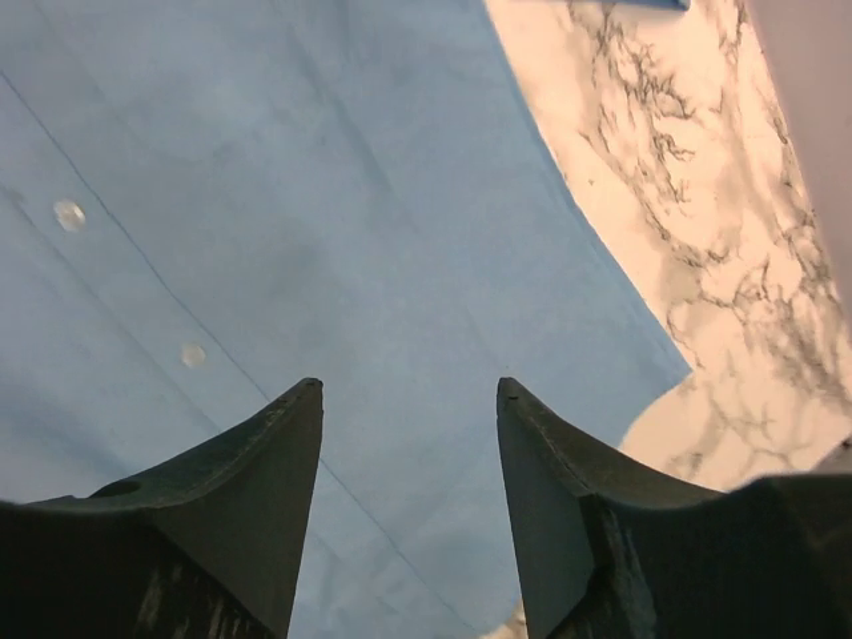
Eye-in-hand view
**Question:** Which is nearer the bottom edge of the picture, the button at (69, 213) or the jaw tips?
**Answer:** the jaw tips

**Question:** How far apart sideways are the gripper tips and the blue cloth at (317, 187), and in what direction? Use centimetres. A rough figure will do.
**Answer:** left 5 cm

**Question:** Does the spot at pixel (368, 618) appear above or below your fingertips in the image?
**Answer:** below

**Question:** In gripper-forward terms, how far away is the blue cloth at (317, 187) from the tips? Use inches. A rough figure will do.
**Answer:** 6 in

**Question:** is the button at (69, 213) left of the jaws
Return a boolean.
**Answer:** true

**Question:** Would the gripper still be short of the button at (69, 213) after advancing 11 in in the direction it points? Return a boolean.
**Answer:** false

